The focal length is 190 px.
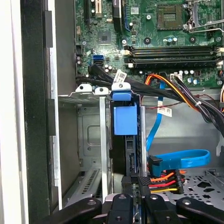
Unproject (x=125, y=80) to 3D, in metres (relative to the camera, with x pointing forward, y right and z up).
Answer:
(0.240, 0.017, 0.041)

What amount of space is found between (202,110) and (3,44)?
1.160 ft

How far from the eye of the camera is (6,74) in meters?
0.345

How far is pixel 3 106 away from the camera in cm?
34.6

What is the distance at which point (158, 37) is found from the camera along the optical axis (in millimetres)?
306

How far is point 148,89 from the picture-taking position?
24.3 centimetres

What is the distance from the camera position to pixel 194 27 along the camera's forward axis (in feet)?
0.976

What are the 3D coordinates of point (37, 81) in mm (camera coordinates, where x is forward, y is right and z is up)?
(158, -61, 25)

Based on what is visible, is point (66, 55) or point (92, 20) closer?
point (66, 55)

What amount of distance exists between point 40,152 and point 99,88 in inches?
2.91

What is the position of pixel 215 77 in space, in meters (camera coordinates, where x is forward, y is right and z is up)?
(0.299, 0.173, 0.057)

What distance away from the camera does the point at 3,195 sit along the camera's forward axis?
0.345 m

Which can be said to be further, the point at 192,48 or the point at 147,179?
the point at 192,48

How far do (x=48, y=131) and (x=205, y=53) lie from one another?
10.57 inches

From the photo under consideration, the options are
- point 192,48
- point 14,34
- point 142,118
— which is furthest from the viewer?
point 14,34

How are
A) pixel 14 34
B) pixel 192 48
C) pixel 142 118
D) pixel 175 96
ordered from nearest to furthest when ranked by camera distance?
pixel 142 118 → pixel 175 96 → pixel 192 48 → pixel 14 34

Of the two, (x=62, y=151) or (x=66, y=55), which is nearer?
(x=62, y=151)

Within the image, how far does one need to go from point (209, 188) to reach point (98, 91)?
0.715 ft

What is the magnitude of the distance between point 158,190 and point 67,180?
12.4cm

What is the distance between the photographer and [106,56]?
311 mm

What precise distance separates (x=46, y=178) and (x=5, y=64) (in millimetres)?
272

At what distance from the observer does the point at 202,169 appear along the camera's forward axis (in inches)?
12.47

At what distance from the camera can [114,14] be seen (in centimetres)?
24.5
